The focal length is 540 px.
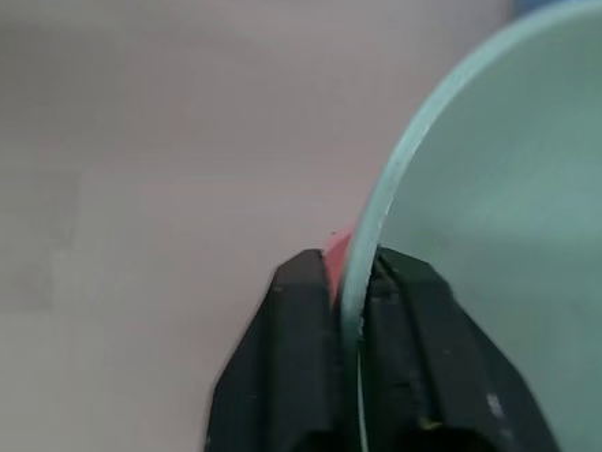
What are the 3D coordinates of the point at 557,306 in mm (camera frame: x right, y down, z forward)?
(58, 18, 123)

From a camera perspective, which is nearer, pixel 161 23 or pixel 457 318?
pixel 457 318

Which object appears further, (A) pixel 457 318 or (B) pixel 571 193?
(B) pixel 571 193

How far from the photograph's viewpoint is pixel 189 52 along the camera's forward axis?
0.251m

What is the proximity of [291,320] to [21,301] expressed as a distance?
163mm

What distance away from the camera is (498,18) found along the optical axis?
30.0 centimetres

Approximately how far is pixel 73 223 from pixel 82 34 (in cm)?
9.4

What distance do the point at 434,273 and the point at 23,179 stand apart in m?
0.190

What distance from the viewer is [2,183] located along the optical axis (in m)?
0.211

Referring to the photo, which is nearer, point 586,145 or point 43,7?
point 586,145

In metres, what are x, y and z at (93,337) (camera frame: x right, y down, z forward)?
(-0.075, 0.040, 0.194)

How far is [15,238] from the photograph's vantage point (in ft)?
0.668

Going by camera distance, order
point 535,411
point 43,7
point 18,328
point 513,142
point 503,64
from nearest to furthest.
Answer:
point 535,411 < point 503,64 < point 513,142 < point 18,328 < point 43,7

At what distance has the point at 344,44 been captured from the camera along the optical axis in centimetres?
27.1

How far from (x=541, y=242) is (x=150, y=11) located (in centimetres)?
21.3

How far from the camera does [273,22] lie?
268 millimetres

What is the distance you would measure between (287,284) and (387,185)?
0.069 feet

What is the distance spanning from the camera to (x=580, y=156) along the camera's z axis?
117 mm

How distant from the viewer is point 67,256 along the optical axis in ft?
0.671

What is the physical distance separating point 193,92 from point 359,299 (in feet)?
0.623

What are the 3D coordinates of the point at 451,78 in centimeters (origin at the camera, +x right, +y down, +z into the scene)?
(2.3, -2.3, 8.3)

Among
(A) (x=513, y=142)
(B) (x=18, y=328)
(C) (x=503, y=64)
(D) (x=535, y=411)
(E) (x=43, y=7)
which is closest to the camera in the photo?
(D) (x=535, y=411)

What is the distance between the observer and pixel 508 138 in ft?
0.346
